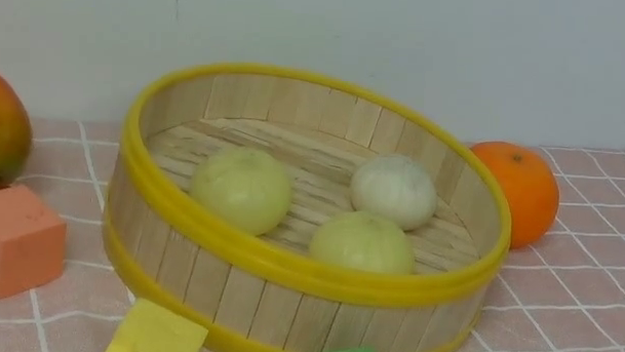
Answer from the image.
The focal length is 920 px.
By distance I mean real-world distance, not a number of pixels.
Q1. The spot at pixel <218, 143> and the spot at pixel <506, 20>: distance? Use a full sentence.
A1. Between the spot at pixel <218, 143> and the spot at pixel <506, 20>, the distance is 24.4 cm.

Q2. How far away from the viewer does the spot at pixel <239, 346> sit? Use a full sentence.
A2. The spot at pixel <239, 346> sits 44.2 cm from the camera.

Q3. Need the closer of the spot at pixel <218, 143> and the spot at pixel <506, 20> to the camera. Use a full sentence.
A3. Out of the spot at pixel <218, 143> and the spot at pixel <506, 20>, closest to the camera is the spot at pixel <218, 143>.

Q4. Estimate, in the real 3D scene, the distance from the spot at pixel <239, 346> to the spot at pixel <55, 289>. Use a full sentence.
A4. The segment joining the spot at pixel <239, 346> and the spot at pixel <55, 289> has a length of 9.3 cm.

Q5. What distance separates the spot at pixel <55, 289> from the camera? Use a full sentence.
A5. Relative to the camera, the spot at pixel <55, 289> sits at a depth of 44.8 cm.

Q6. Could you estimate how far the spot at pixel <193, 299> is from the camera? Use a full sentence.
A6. In camera coordinates, the spot at pixel <193, 299> has a depth of 44.1 cm.

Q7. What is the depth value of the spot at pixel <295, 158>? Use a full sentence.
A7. Along the camera's viewing axis, the spot at pixel <295, 158> is 57.9 cm out.

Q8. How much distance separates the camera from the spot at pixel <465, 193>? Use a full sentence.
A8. In camera coordinates, the spot at pixel <465, 193> has a depth of 56.6 cm.

